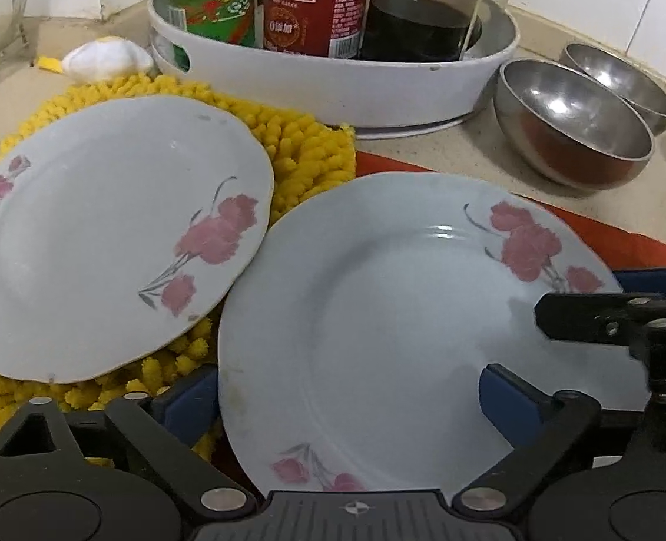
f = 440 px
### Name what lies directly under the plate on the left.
A yellow shaggy mat

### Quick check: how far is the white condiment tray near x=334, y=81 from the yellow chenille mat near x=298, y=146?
1.6 inches

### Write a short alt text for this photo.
Gripper over two floral plates on a counter

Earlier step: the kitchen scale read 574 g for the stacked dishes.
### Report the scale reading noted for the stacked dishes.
574 g

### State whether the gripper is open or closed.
Open

